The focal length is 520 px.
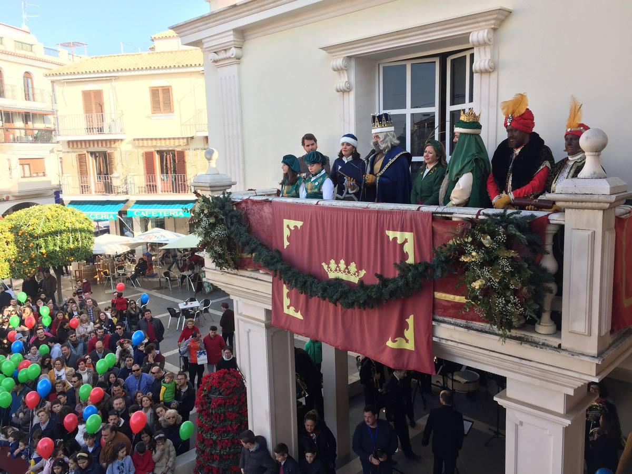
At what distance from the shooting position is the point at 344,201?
18.0 feet

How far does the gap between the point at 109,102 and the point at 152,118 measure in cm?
258

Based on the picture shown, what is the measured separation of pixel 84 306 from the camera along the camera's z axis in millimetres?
15711

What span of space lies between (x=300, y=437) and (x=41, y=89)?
35.2 m

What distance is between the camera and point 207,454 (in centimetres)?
796

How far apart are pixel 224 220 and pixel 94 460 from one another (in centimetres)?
409

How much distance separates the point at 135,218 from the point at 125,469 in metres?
23.5

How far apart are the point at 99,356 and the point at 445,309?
28.4 ft

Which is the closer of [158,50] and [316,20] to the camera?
[316,20]

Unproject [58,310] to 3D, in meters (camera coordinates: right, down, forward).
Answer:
(-6.83, 1.95, 13.84)

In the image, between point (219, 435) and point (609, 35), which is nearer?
point (609, 35)

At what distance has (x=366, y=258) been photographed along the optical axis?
5.22 meters

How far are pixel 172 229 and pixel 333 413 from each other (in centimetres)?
2248

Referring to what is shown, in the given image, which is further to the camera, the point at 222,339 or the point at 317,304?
the point at 222,339

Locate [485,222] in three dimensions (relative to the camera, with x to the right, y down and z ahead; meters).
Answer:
(1.31, -0.11, 4.03)

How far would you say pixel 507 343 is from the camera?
430cm

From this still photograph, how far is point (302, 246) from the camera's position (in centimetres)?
599

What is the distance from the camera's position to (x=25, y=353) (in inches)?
476

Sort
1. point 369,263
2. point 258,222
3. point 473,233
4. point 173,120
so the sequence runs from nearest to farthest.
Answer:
point 473,233 → point 369,263 → point 258,222 → point 173,120

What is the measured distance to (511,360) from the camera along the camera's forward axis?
434cm

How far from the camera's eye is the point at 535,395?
4.46 m

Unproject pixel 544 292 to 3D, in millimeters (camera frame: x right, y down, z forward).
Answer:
(1733, 422, 3967)

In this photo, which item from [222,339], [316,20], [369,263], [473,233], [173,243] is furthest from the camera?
[173,243]
